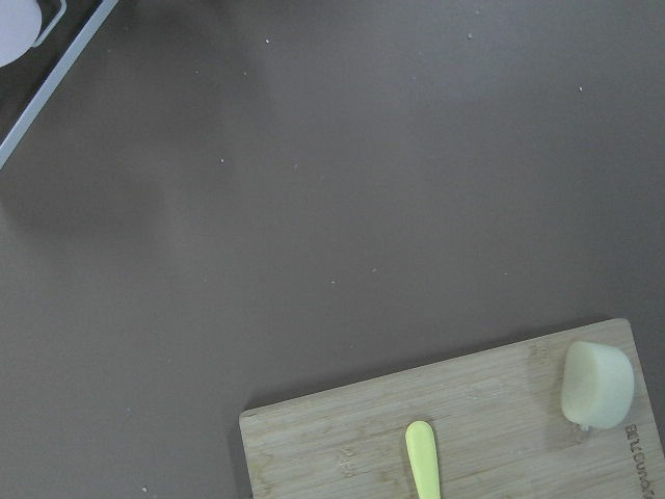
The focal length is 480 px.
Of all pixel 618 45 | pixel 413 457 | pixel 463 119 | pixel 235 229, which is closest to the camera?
pixel 413 457

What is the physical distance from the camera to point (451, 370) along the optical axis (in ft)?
1.259

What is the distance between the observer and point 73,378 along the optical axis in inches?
14.30

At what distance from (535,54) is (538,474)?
1.200 feet

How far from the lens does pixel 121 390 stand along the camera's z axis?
36.7 cm

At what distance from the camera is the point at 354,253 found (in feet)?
1.322

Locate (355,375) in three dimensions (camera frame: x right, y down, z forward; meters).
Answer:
(0.018, 0.100, 0.391)

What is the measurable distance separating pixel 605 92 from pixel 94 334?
1.621 ft

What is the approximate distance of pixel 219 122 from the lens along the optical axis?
401 millimetres

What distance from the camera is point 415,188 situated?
0.416m

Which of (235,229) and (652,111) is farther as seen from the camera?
(652,111)

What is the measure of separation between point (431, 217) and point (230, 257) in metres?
0.173

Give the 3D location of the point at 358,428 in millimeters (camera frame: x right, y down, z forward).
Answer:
(20, 134, 368)

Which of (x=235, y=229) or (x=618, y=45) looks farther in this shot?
(x=618, y=45)

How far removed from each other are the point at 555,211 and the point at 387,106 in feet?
0.580

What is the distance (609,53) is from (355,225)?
0.982 feet

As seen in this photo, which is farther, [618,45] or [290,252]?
[618,45]

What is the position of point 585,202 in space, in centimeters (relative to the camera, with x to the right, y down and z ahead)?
(22.8, -4.5, 43.6)

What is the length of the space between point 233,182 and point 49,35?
0.619 feet

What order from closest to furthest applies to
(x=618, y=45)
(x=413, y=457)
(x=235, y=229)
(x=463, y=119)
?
(x=413, y=457) → (x=235, y=229) → (x=463, y=119) → (x=618, y=45)

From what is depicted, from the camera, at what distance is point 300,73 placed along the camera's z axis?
16.35 inches

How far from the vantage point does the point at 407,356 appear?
1.305ft

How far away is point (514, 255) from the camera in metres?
0.421
